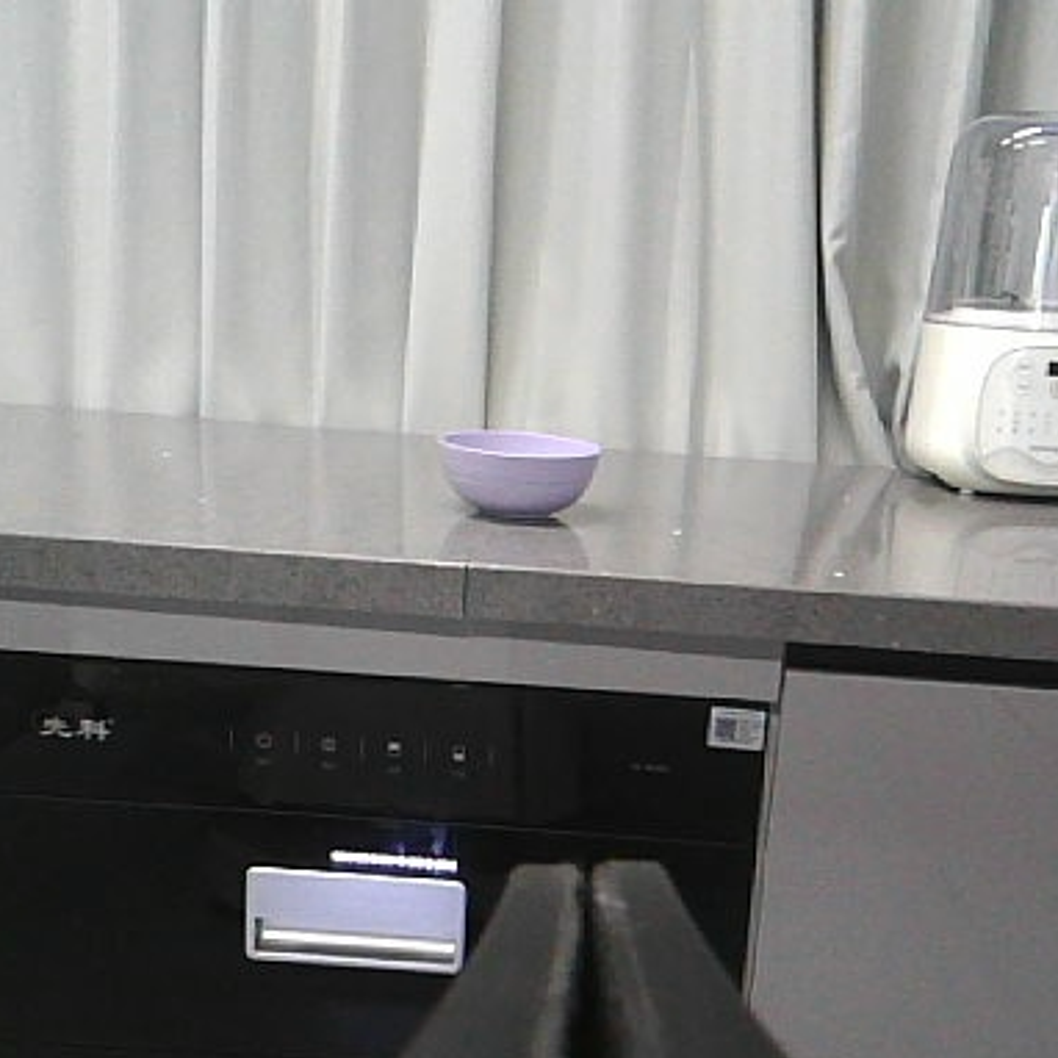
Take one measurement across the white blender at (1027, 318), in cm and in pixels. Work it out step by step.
Actual span ≈ 36.9 cm
Edges: (1008, 495), (1050, 115)
Apparent span = √((1050 - 1008)² + (495 - 115)²) = 382 px
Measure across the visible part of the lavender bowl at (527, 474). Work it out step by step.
Actual span ≈ 11.9 cm
Edges: (444, 474), (594, 474)
Apparent span = 594 - 444 = 150 px
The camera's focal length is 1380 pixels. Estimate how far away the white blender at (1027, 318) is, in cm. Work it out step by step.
Distance from the camera = focal length · actual span / apparent span = 1380 · 36.9 / 382 = 133.3 cm
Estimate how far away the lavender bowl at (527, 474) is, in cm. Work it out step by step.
Distance from the camera = focal length · actual span / apparent span = 1380 · 11.9 / 150 = 109.5 cm
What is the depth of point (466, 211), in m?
1.510
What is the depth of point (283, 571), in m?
0.959
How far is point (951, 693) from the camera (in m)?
0.977
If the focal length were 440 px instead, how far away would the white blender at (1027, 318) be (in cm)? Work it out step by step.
Distance from the camera = focal length · actual span / apparent span = 440 · 36.9 / 382 = 42.5 cm
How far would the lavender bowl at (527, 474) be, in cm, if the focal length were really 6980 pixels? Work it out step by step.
Distance from the camera = focal length · actual span / apparent span = 6980 · 11.9 / 150 = 553.7 cm
